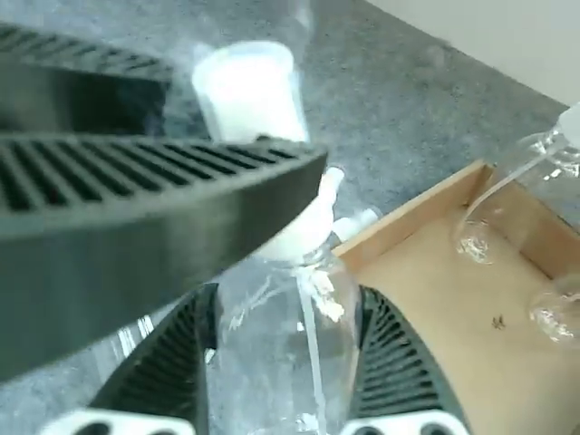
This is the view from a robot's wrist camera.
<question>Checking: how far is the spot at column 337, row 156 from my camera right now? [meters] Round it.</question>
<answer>0.32 m</answer>
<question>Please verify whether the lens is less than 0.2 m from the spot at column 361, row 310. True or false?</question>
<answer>true</answer>
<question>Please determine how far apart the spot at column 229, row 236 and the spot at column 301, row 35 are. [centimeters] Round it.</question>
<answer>41 cm</answer>
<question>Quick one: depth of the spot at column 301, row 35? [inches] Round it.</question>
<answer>16 in</answer>
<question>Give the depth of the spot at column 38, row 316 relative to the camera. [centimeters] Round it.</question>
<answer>4 cm</answer>
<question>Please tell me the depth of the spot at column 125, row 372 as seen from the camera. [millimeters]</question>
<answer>80 mm</answer>
